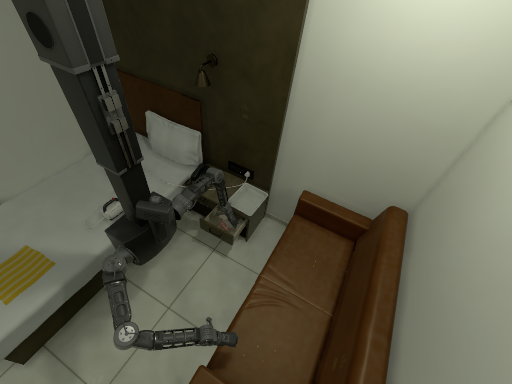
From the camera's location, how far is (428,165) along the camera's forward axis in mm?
1526

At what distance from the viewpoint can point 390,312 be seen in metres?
1.25

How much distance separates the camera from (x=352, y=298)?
1481 millimetres

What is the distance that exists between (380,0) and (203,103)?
53.66 inches

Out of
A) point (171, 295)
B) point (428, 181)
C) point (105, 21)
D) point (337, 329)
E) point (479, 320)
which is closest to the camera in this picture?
point (105, 21)

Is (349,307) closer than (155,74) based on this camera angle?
Yes

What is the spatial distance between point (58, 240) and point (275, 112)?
1.80 meters

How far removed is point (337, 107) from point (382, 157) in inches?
17.70

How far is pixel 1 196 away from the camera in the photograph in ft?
6.35

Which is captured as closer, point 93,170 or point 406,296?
point 406,296

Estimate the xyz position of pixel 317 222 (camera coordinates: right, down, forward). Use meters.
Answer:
(0.528, 0.262, 2.115)

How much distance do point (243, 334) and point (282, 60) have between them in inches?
66.69

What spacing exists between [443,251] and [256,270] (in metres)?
1.44

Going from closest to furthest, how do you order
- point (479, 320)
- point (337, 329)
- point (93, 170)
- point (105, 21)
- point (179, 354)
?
point (105, 21), point (479, 320), point (337, 329), point (179, 354), point (93, 170)

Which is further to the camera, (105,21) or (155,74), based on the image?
(155,74)

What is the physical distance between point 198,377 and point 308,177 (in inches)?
59.38

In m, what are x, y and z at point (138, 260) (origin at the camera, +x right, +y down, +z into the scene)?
(-0.605, 0.353, 1.269)

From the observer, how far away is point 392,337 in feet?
4.04

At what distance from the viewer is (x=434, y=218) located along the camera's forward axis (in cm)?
137.9

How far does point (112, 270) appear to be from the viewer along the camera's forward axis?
1.17 meters

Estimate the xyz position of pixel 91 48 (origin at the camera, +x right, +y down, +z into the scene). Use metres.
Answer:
(-0.461, -0.403, 0.691)

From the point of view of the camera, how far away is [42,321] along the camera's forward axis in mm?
1538

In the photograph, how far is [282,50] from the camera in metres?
1.49
